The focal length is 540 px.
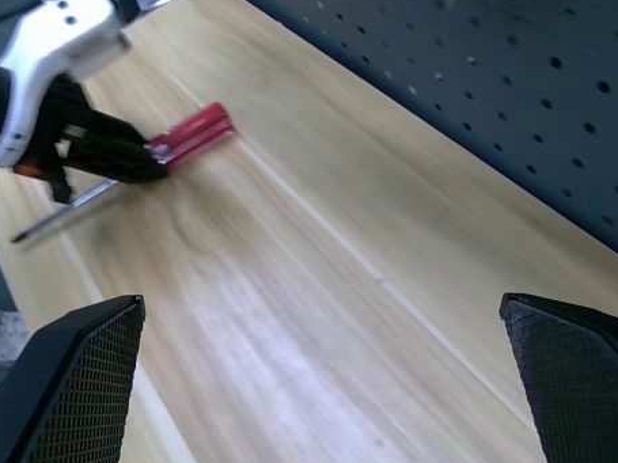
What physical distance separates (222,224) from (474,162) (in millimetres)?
166

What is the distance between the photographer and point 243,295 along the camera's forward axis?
1.058 ft

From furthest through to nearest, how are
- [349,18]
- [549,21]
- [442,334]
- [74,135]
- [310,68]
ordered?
1. [310,68]
2. [349,18]
3. [74,135]
4. [442,334]
5. [549,21]

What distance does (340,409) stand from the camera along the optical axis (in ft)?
0.895

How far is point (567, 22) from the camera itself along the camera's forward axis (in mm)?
234

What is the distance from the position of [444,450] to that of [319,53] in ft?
1.020

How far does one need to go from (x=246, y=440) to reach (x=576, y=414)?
21.9 cm

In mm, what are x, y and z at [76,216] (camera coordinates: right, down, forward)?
(-172, -11, 388)

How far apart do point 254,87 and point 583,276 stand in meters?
0.272

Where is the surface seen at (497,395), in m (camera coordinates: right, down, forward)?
(0.092, 0.080, 0.263)

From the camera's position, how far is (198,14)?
0.509m

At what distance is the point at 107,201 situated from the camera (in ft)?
1.279

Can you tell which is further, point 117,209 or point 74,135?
point 117,209

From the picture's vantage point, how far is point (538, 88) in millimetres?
270

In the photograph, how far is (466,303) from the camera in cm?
29.3

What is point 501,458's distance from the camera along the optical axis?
24.8 cm

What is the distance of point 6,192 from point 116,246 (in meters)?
0.131

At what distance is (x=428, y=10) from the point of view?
30.3 cm

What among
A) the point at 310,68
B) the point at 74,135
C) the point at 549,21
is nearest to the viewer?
the point at 549,21

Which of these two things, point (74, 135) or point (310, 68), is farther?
point (310, 68)

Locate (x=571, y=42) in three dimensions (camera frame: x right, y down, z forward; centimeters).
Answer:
(11.0, -7.9, 23.8)

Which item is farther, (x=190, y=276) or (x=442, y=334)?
(x=190, y=276)

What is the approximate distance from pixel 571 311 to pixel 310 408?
0.207 metres
